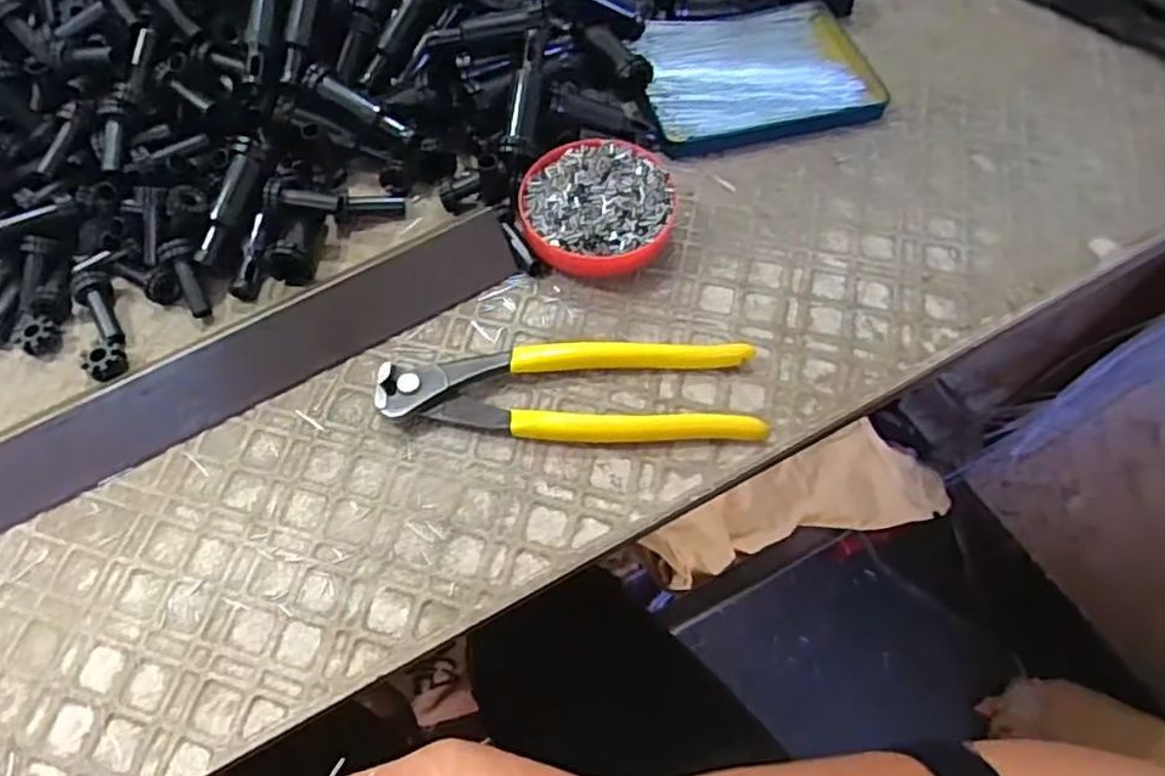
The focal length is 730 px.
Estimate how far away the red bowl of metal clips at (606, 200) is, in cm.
37.2
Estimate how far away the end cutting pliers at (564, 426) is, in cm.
32.7
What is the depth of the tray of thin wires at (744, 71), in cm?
42.8
